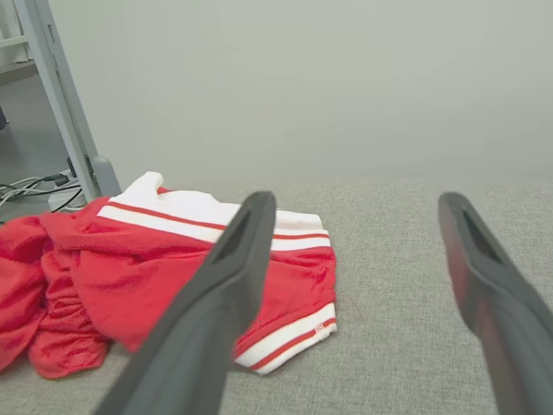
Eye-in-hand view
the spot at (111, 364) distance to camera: 280 mm
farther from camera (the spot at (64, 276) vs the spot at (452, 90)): the spot at (452, 90)
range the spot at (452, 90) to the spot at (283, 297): 502 mm
